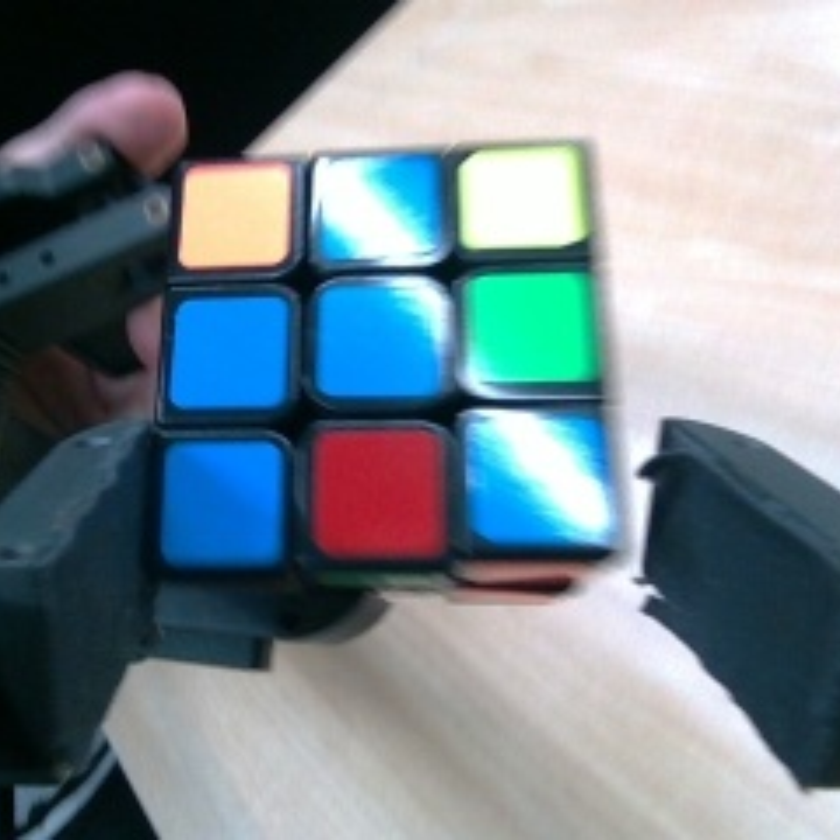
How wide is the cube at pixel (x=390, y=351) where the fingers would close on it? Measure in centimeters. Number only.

6.1

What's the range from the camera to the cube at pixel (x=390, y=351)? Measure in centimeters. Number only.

11.0

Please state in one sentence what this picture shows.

The picture shows a scrambled puzzle cube with coloured stickers near the dark jaws of a gripper, with part of a hand at the left and a pale wooden surface behind.

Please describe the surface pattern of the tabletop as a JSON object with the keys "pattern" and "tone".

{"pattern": "wood grain", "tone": "light"}

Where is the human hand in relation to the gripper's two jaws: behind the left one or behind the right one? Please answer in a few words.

Behind the left jaw

